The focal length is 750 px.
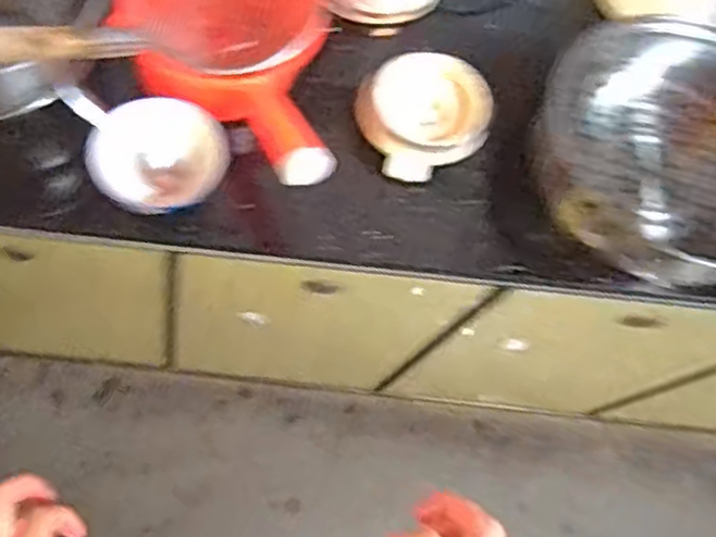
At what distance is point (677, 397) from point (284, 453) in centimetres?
68.7

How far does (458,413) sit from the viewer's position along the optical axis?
1.540 m

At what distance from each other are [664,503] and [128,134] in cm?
123.8

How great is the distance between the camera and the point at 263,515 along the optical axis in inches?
54.53

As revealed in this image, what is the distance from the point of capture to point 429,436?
1528mm

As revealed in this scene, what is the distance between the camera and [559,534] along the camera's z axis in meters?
1.509

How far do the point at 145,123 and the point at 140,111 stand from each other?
1.3 centimetres

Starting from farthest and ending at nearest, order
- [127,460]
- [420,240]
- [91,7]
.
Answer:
1. [127,460]
2. [420,240]
3. [91,7]

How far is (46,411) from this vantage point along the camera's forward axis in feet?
4.382

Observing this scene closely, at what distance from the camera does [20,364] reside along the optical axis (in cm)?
131.9

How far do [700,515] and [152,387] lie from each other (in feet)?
3.257

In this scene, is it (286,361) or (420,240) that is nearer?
(420,240)

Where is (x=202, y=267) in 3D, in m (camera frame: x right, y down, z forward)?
(-0.286, -0.001, 1.331)

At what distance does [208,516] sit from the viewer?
1365 mm

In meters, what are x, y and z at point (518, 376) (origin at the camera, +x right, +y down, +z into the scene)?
(0.267, 0.188, 1.501)

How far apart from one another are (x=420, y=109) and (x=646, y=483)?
3.326 ft

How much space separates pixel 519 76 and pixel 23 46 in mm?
686

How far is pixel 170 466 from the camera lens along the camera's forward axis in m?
1.383

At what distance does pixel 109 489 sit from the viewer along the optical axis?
1.339 meters

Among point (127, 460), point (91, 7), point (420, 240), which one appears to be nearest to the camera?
point (91, 7)

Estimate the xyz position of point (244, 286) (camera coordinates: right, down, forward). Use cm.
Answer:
(-22.0, 3.2, 139.1)
